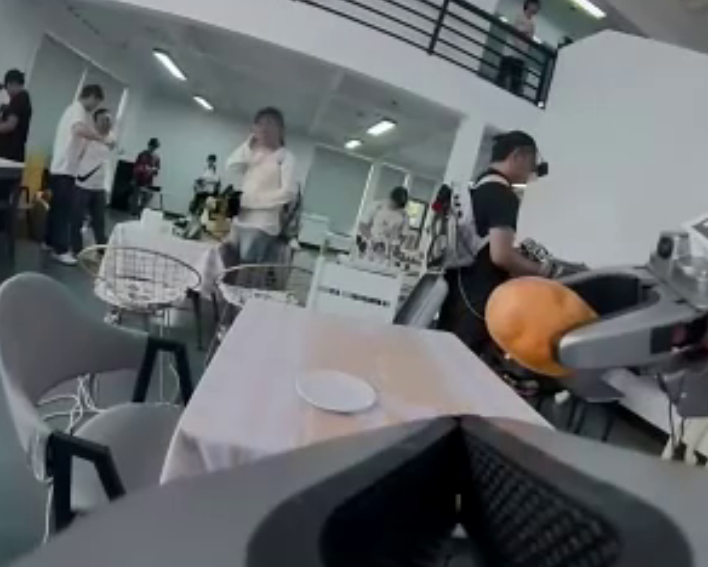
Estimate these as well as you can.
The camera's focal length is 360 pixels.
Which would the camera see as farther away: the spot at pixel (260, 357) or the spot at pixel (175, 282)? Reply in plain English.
The more distant is the spot at pixel (175, 282).
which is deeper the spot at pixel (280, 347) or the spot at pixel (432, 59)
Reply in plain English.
The spot at pixel (432, 59) is further away.
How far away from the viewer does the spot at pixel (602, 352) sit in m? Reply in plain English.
The depth is 0.2m.
